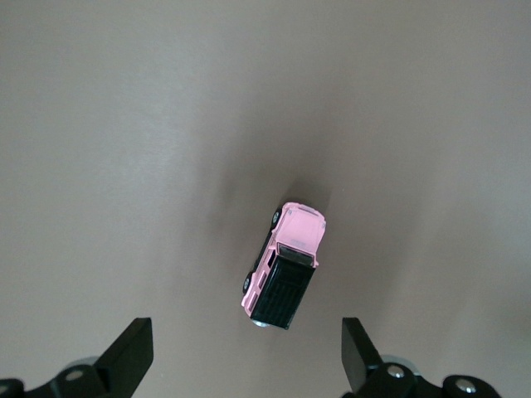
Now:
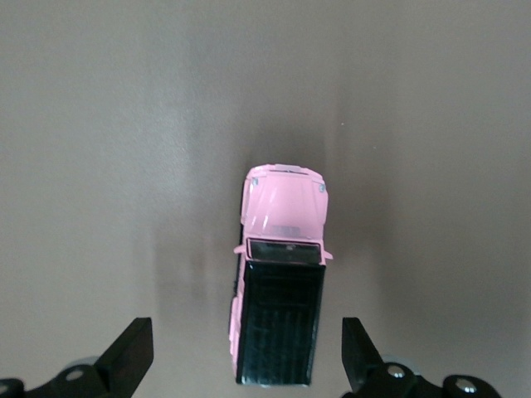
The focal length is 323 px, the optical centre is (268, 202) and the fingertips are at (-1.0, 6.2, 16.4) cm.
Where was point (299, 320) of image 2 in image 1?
[294, 293]
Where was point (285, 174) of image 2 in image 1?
[306, 213]
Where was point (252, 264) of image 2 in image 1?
[279, 258]
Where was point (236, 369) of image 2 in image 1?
[250, 311]
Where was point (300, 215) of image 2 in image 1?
[308, 237]
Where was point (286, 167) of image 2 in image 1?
[307, 208]
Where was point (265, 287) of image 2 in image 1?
[282, 271]
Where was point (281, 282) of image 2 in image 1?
[291, 271]
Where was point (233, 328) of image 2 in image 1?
[251, 289]
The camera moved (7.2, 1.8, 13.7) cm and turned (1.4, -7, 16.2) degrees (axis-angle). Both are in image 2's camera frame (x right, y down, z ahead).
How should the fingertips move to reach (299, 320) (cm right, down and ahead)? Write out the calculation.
Same point in image 1: (294, 293)
Lens distortion: small
Without the rotation = (294, 293) rotated by (-1.4, 7, -16.2) degrees = (361, 287)
Shift in x = 361 − 299 = 62 px
Pixels from centre = 361 − 268 = 93 px
Depth = (focal length × move right − pixels from centre × move ahead) / shift = (323 × 7.2 − 93 × 13.7) / 62 = (2325.6 − 1274.1) / 62 = 1051.5 / 62 = 17.0 cm
Right of the camera = (x − centre x) × depth / focal length = (299 − 268) × 17.0 / 323 = 1.6 cm
Down from the camera = (y − centre y) × depth / focal length = (320 − 202) × 17.0 / 323 = 6.2 cm
Offset = (right, down, depth) − fingertips = (1.6, 6.2, 17.0) − (-1.0, 6.2, 16.4) = (2.6, 0.0, 0.6) cm
Between the fingers? maybe
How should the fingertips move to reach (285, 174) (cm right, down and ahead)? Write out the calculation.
Same point in image 1: (306, 213)
Lens distortion: small
Without the rotation = (306, 213) rotated by (-1.4, 7, -16.2) degrees = (349, 204)
Shift in x = 349 − 285 = 64 px
Pixels from centre = 349 − 268 = 81 px
Depth = (focal length × move right − pixels from centre × move ahead) / shift = (323 × 7.2 − 81 × 13.7) / 64 = (2325.6 − 1109.7) / 64 = 1215.9 / 64 = 19.0 cm
Right of the camera = (x − centre x) × depth / focal length = (285 − 268) × 19.0 / 323 = 1.0 cm
Down from the camera = (y − centre y) × depth / focal length = (174 − 202) × 19.0 / 323 = -1.6 cm
Offset = (right, down, depth) − fingertips = (1.0, -1.6, 19.0) − (-1.0, 6.2, 16.4) = (2.0, -7.8, 2.6) cm
Between the fingers? no
